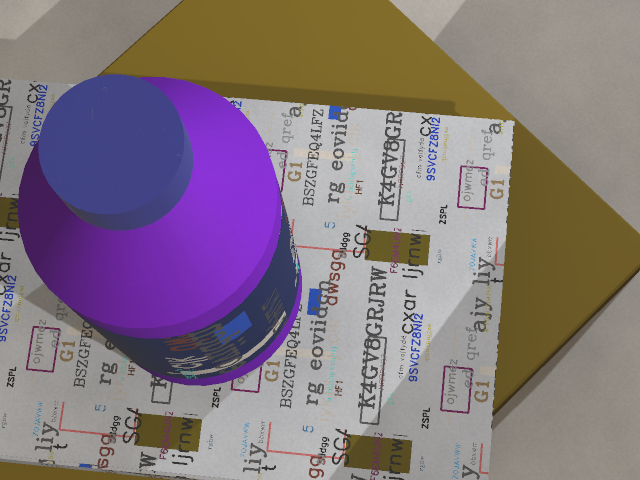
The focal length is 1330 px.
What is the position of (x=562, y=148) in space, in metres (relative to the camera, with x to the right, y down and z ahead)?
(0.084, -0.032, 0.462)

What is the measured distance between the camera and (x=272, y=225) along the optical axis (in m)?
0.307

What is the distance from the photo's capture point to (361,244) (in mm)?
403

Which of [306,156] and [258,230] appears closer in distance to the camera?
[258,230]

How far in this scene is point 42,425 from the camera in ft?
1.294

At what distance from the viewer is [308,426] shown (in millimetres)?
390

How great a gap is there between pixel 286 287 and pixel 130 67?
0.395ft

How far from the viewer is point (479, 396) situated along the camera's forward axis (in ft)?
1.280

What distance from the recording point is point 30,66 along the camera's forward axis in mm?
479

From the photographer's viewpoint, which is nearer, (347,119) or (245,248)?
(245,248)

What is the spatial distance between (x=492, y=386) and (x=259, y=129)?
0.350 ft

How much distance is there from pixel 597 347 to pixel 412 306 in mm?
82

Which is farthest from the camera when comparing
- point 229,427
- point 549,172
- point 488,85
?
point 488,85

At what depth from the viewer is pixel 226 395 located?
39.4 centimetres

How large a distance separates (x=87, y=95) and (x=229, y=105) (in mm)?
49

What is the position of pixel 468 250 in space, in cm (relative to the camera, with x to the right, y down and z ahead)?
(4.5, 0.3, 40.1)

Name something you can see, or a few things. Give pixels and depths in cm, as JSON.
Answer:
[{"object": "bottle", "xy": [162, 226], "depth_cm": 28.4}]

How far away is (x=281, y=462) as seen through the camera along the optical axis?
38.8 cm
